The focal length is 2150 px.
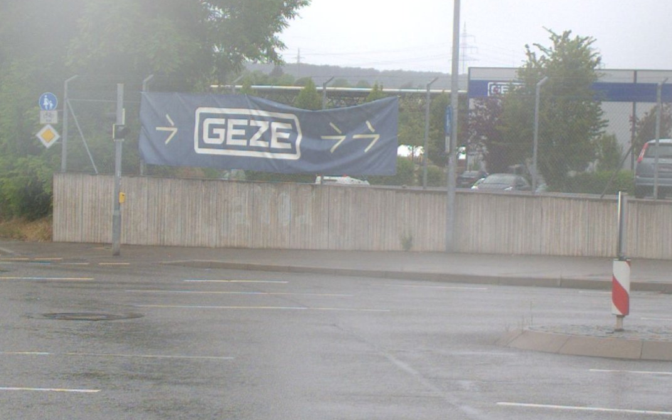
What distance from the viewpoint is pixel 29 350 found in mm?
18907

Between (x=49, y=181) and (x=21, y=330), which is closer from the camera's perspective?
(x=21, y=330)

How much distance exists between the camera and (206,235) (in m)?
44.1

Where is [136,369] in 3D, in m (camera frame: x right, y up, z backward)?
(-1.59, -1.26, -17.08)

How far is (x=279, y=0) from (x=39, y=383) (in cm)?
3364

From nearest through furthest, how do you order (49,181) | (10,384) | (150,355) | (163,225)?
(10,384) → (150,355) → (163,225) → (49,181)

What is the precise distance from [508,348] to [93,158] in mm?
30363

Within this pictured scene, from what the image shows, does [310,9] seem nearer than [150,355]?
No

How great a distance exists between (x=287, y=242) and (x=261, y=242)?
31.5 inches

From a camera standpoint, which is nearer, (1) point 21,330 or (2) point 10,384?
(2) point 10,384

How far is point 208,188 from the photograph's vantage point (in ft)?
144

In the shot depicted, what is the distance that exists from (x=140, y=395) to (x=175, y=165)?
3460cm

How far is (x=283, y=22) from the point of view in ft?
163

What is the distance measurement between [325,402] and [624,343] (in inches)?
196

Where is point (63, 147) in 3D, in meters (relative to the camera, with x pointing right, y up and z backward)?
(-6.66, 1.52, -52.30)

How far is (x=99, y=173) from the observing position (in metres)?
46.2

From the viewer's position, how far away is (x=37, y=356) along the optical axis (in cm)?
1809

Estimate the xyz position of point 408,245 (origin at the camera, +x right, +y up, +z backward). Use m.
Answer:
(1.36, -0.67, -40.58)

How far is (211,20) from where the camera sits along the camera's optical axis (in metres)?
50.6

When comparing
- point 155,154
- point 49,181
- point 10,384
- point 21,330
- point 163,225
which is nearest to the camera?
point 10,384

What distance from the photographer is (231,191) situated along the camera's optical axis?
1715 inches

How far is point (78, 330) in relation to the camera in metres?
21.3

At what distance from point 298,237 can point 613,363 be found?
24442 mm
